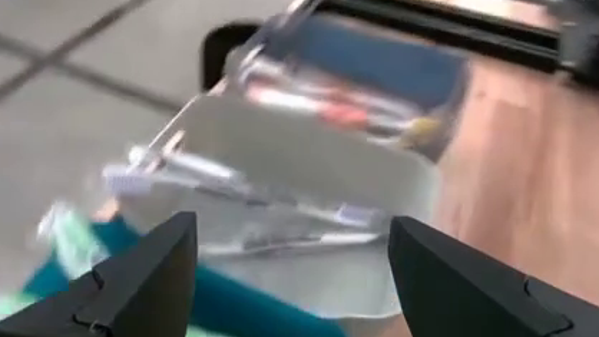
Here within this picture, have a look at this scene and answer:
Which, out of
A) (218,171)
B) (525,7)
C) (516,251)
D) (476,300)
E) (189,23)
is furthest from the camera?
(189,23)

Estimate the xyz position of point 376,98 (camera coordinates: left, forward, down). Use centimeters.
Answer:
(-8.1, 51.2, -7.6)

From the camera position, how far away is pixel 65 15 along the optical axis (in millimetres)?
2217

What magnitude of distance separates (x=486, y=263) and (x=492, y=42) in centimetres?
59.1

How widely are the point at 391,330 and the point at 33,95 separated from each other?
186.7 cm

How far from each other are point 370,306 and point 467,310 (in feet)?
0.923

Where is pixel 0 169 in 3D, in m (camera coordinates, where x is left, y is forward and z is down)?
(1.014, 1.478, 0.005)

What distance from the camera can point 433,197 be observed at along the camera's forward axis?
319 mm

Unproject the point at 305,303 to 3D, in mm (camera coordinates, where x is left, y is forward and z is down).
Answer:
(-4, 342, 98)

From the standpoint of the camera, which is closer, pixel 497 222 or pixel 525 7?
pixel 497 222

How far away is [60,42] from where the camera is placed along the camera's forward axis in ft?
6.718

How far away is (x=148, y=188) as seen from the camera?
11.79 inches

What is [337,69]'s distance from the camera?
1.790 feet

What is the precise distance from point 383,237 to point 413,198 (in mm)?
47

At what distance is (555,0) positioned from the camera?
69.7 centimetres

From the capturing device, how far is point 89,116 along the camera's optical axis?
170.9cm

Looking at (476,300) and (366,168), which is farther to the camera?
(366,168)

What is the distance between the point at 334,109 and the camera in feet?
1.400

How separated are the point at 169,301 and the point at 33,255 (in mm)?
1425

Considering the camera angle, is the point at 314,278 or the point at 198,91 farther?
the point at 198,91

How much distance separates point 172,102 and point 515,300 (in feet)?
6.066

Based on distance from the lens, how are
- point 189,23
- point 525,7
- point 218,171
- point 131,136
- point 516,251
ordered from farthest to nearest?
point 189,23 → point 131,136 → point 525,7 → point 516,251 → point 218,171

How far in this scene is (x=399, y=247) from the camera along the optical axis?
10.4 cm
